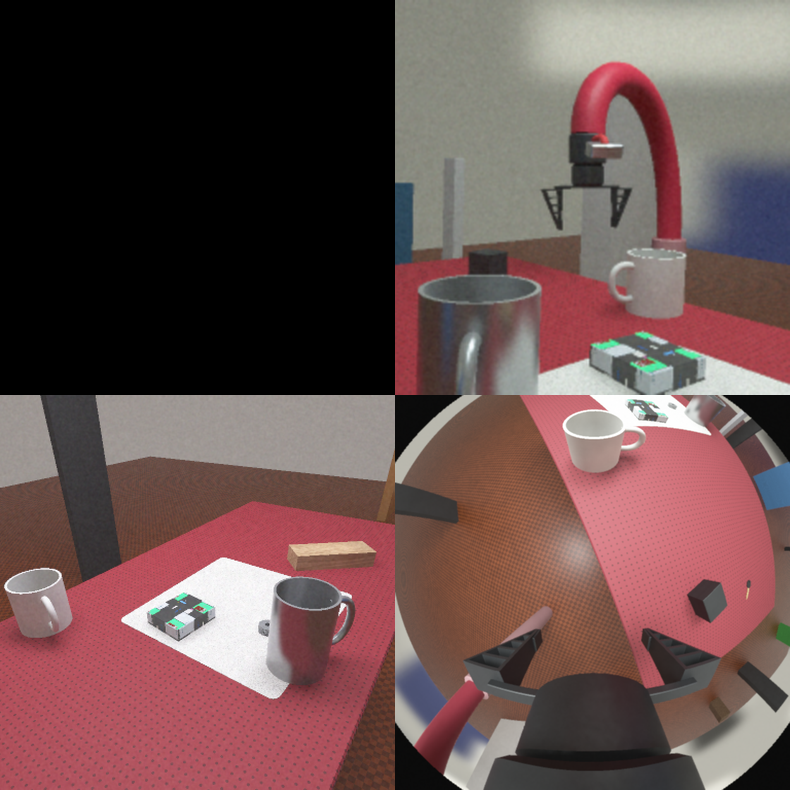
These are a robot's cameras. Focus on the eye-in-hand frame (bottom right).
Is the mug at (597,448) higher or lower than the gripper's aim point in the wrist camera, and by what distance (centimeters)? -> 22.3 cm up
Tell me whether the hand should shift up or down, as the wrist camera sees it, to point at the cube at (708,599). -> Up
What lateral correction lines the TCP up with the cube at (708,599) (centimeters)? -> 16.8 cm right
Is the key at a distance of less than 60 cm from the tips of the gripper fingers? Reply YES or NO. -> YES
From the fingertips, how far forward (along the gripper axis) is the mug at (597,448) (centimeters)? -> 2.5 cm
The cube at (708,599) is how far from the camera (centimeters)? -> 16.6 cm
